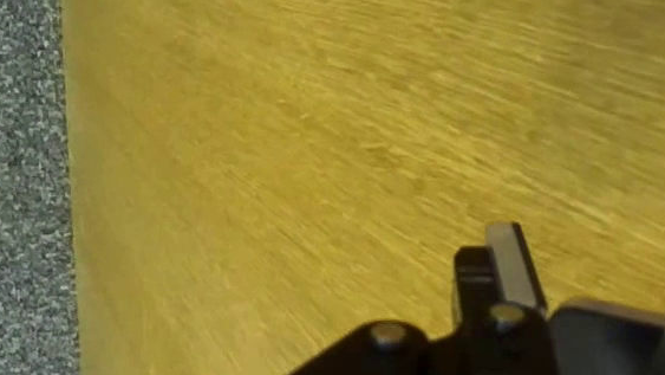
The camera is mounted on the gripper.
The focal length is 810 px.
- depth to the surface at <554, 137>: 9.1 in
- nearest to cam (the surface at <111, 97>|the surface at <644, 245>): the surface at <644, 245>
- the surface at <173, 188> z distance from camera: 24.3 in
